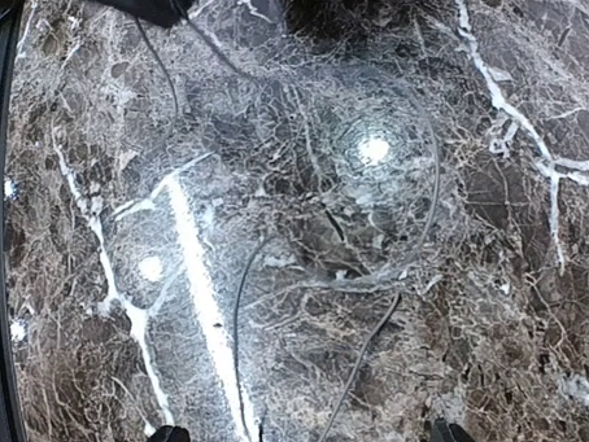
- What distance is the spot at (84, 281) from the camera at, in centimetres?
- About 24.2 cm
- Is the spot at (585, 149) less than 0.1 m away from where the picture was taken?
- No
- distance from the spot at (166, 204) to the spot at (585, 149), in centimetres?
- About 21.8 cm
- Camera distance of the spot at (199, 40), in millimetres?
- About 279 mm
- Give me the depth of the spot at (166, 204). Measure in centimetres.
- About 24.0 cm
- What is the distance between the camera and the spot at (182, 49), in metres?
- About 0.281 m
